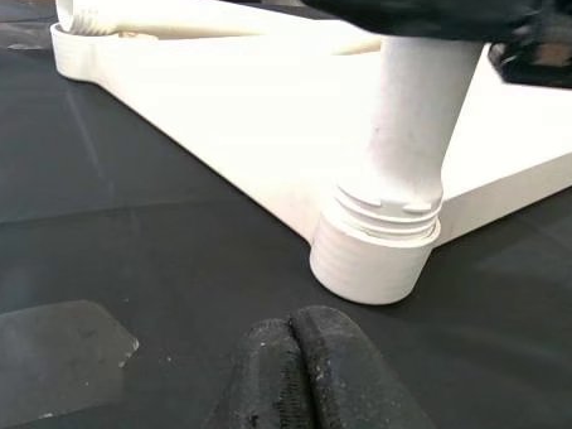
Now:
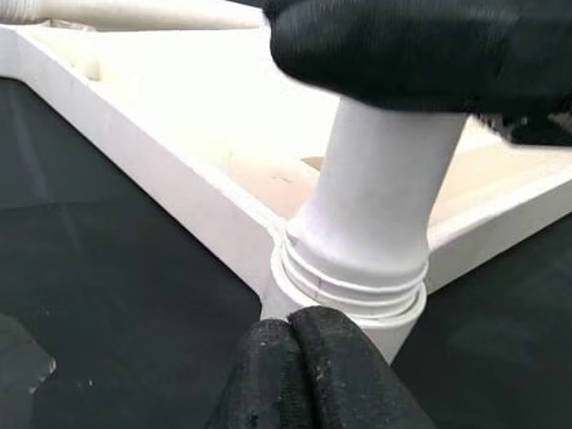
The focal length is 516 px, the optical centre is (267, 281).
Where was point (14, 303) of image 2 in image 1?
[98, 291]
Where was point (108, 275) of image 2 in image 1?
[176, 267]
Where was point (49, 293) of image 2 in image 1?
[127, 283]
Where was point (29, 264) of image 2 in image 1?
[107, 258]
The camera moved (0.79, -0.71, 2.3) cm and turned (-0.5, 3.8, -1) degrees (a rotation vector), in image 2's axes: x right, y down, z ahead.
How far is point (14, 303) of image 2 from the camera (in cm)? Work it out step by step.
Same point in image 1: (98, 291)
Lens distortion: small
Without the rotation = (98, 291) rotated by (0.5, -3.8, 1) degrees = (59, 283)
Disparity in x = 59 - 14 = 45 px
Pixels from centre = 59 - 267 = -208 px
Depth = (focal length * move right - pixels from centre * move ahead) / disparity = (516 * 0.79 - (-208) * 2.3) / 45 = (407.64 - (-478.4)) / 45 = 886.04 / 45 = 19.7 cm
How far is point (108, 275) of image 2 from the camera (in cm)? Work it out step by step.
Same point in image 1: (176, 267)
Lens distortion: small
Without the rotation = (176, 267) rotated by (0.5, -3.8, 1) degrees = (141, 260)
Disparity in x = 141 - 108 = 33 px
Pixels from centre = 141 - 267 = -126 px
Depth = (focal length * move right - pixels from centre * move ahead) / disparity = (516 * 0.79 - (-126) * 2.3) / 33 = (407.64 - (-289.8)) / 33 = 697.44 / 33 = 21.1 cm
